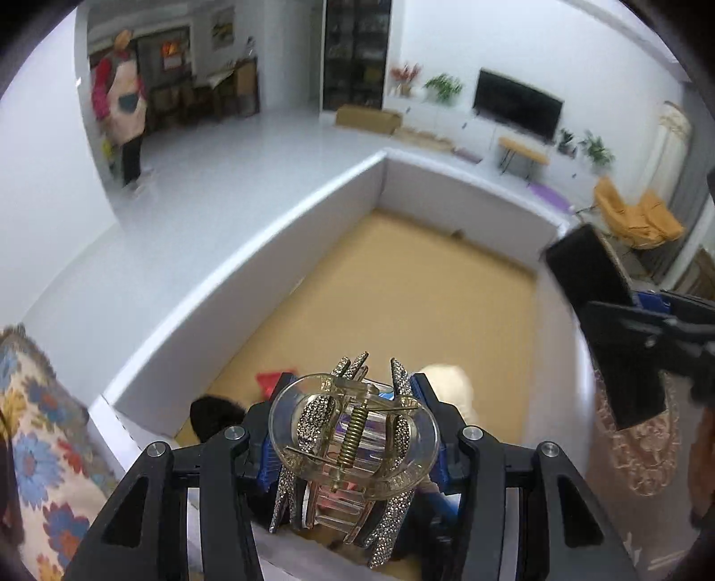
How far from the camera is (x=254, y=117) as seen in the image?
2835 mm

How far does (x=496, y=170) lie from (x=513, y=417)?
2.52m

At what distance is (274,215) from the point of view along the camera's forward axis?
1347 mm

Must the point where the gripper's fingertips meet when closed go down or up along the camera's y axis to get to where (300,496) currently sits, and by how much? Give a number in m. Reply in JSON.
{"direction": "down", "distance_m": 0.032}

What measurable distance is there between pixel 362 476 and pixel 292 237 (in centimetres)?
22.7

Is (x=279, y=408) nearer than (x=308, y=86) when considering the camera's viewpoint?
Yes

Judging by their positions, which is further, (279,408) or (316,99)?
(316,99)

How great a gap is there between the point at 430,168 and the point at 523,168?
2.45 metres

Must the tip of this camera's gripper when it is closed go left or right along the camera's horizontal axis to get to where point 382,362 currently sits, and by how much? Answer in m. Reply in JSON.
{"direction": "right", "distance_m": 0.031}

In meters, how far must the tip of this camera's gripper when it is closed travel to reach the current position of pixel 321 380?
0.04

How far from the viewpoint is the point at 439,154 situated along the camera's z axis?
2.08m

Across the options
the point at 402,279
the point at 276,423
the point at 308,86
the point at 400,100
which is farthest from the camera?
the point at 308,86

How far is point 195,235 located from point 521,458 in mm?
1502

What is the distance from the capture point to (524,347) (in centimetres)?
28.0

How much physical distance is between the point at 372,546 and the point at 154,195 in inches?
89.01

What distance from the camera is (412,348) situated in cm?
27.5

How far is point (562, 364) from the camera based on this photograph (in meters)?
0.20

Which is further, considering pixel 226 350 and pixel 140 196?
pixel 140 196

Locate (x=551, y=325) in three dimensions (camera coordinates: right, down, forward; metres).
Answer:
(0.233, 0.018, 0.259)

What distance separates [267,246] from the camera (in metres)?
0.23

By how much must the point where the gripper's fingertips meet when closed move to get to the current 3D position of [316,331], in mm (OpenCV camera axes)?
(-35, -13, 151)

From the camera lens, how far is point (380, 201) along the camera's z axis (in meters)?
0.43

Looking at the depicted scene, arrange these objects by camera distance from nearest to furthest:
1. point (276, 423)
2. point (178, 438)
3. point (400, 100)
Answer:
point (276, 423) < point (178, 438) < point (400, 100)

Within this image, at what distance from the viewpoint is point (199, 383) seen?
0.693 feet

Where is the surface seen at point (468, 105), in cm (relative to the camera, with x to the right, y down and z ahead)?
(116.4, -201.9, 198.5)

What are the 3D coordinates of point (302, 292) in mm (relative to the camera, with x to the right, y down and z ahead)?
(-55, -20, 312)

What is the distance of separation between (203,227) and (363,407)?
149.7cm
